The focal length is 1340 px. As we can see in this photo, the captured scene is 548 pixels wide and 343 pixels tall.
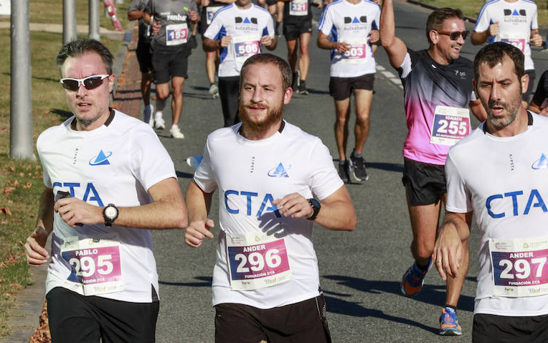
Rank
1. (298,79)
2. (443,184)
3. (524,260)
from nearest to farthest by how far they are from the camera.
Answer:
(524,260) → (443,184) → (298,79)

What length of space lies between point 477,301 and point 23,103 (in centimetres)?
1040

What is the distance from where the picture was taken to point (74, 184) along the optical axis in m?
5.57

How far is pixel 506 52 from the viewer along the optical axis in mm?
5549

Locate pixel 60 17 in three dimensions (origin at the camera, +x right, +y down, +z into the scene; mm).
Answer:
(-6124, -4426, 38999)

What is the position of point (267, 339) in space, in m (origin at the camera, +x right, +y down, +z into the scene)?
(-0.03, 0.72, 5.75)

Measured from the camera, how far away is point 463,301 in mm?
9828

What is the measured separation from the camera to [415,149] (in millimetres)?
9307

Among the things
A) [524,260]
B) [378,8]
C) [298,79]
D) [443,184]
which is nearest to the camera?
[524,260]

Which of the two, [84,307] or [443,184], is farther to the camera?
[443,184]

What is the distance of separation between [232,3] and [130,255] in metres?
10.5

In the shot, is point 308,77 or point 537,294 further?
point 308,77

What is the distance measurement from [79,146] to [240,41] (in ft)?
31.6

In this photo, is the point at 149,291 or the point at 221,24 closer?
the point at 149,291

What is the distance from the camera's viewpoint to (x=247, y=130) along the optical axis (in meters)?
5.75

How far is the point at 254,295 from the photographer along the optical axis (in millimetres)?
5695

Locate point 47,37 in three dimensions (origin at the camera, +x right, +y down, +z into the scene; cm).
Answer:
(-540, -320, 3245)

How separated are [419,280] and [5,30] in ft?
90.4

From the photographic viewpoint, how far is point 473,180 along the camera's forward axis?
556 centimetres

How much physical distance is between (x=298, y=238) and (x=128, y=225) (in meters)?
0.76

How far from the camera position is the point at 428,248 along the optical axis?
9.17 m

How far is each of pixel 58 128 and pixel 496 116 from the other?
1.86 metres

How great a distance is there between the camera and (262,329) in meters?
5.73
